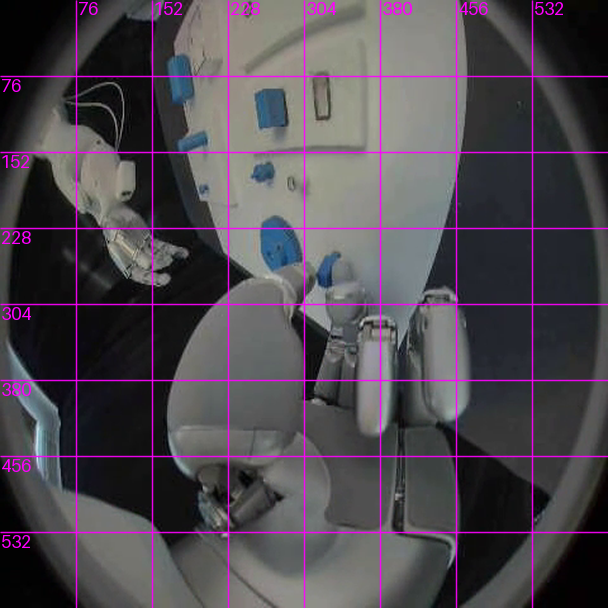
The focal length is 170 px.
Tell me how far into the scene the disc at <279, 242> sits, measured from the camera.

~17.0 cm.

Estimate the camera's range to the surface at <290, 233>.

~16.3 cm.

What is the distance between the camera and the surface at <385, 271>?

~12.6 cm.

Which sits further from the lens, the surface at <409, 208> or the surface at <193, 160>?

The surface at <193, 160>.

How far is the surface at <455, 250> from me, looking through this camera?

~8.1 cm.

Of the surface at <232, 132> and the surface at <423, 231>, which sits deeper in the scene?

The surface at <232, 132>.

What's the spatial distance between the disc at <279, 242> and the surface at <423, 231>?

~13.0 cm.

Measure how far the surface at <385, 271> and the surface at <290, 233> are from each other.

~9.2 cm.

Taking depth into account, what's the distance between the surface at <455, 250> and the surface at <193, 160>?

~35.6 cm.

